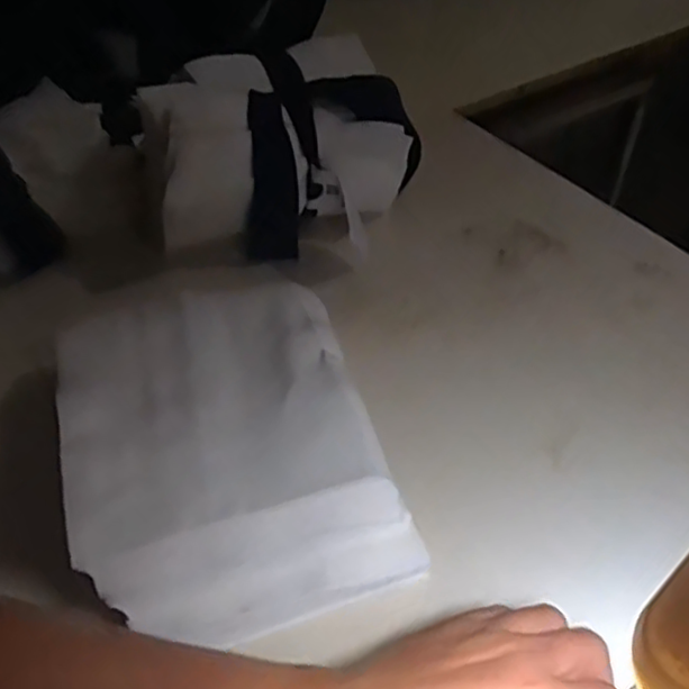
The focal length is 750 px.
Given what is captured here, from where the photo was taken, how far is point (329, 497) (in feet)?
1.188

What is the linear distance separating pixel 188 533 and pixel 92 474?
66 millimetres

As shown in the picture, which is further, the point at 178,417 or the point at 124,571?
the point at 178,417

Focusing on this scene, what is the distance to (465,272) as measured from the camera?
58.2cm

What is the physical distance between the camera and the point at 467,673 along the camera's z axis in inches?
11.18

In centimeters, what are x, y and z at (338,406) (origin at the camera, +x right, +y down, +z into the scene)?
(-0.3, 3.3, 39.6)

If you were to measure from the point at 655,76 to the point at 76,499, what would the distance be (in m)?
0.997

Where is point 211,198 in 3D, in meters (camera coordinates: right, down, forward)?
(-0.098, -0.108, 0.550)

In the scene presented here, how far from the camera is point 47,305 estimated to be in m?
0.547

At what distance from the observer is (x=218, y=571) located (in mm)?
355

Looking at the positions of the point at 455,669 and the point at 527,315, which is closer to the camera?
the point at 455,669

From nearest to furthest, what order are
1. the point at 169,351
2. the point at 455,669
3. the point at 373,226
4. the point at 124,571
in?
the point at 455,669 → the point at 124,571 → the point at 169,351 → the point at 373,226

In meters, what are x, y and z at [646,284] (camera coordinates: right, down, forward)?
(0.230, -0.045, 0.565)

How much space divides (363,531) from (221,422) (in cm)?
9.5

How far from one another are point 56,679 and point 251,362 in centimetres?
18.9

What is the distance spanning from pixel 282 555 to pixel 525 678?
12.9 centimetres

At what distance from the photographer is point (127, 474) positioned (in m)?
0.377

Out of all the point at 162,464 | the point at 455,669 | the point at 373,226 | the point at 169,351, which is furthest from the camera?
the point at 373,226

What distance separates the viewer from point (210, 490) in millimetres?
366

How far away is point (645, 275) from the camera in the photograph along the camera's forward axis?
0.568 meters

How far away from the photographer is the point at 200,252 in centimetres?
56.7

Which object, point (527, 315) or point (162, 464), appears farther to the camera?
point (527, 315)

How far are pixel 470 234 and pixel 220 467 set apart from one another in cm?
32.8
